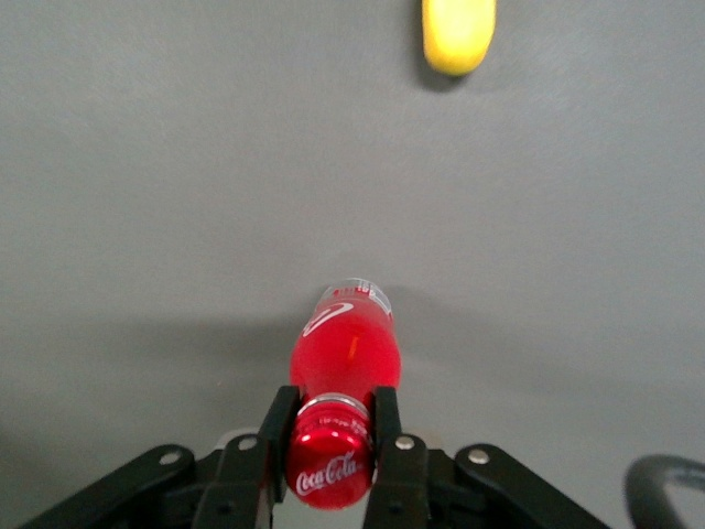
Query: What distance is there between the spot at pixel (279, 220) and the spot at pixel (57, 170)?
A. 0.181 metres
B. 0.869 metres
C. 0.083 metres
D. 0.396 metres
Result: A
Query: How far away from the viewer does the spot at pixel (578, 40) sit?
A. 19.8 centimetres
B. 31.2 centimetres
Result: B
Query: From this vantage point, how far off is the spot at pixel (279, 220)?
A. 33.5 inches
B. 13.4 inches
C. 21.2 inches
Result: B
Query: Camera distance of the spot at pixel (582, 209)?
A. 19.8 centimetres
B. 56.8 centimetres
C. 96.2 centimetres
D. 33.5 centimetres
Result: D
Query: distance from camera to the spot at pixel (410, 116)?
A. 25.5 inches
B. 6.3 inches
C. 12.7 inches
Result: C
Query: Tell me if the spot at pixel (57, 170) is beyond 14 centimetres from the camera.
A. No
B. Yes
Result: B
